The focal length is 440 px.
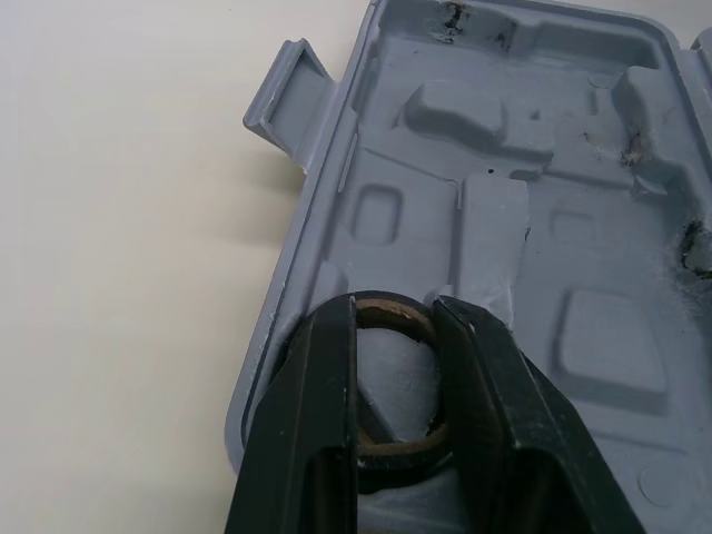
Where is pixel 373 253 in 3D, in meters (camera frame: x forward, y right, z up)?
(0.122, 0.004, 0.004)

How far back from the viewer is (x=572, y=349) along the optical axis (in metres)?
0.110

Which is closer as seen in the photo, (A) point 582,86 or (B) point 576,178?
(B) point 576,178

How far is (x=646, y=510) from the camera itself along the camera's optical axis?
0.310 feet

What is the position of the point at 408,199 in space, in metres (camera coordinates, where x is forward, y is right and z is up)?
(0.136, 0.016, 0.021)

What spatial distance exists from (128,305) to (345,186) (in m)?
0.069

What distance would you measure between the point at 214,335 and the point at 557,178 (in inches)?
4.74

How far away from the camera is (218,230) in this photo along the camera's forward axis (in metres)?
0.134

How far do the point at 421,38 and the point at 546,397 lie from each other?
0.568ft

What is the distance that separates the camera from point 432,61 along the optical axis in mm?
183

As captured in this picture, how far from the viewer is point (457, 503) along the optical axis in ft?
0.255

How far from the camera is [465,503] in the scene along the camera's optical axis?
77 millimetres

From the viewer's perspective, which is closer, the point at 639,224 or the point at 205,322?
the point at 205,322

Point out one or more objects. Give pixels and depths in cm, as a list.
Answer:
- tape roll (392, 315): 10.4 cm

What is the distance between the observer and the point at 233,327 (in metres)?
0.117

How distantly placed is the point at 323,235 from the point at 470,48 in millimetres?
129

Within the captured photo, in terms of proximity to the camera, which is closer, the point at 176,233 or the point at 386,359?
the point at 386,359

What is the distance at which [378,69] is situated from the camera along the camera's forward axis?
17.4 cm
